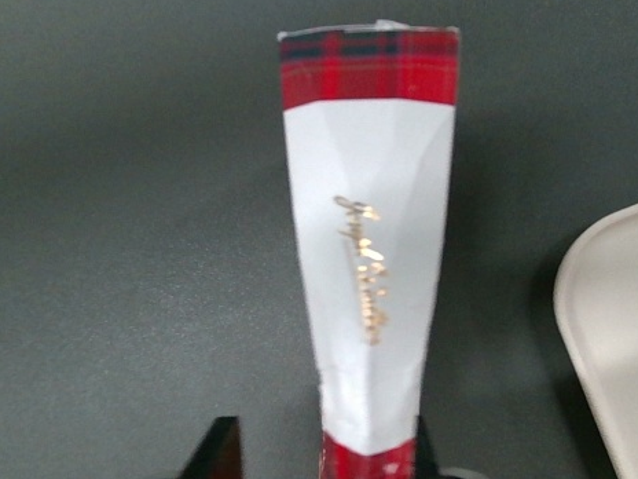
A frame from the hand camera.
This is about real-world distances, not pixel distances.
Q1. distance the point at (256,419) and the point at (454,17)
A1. 18.3 centimetres

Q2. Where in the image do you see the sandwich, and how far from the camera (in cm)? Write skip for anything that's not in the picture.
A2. skip

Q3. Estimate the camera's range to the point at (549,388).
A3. 20.1 centimetres

